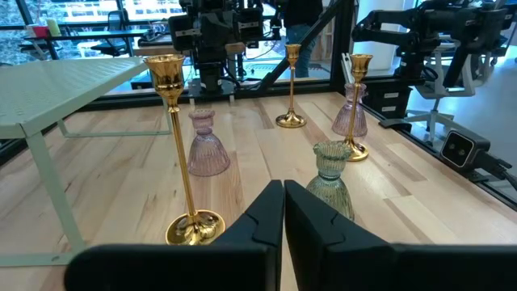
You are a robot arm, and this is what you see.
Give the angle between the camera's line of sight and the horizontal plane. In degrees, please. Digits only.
28

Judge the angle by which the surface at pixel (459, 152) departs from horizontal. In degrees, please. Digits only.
83

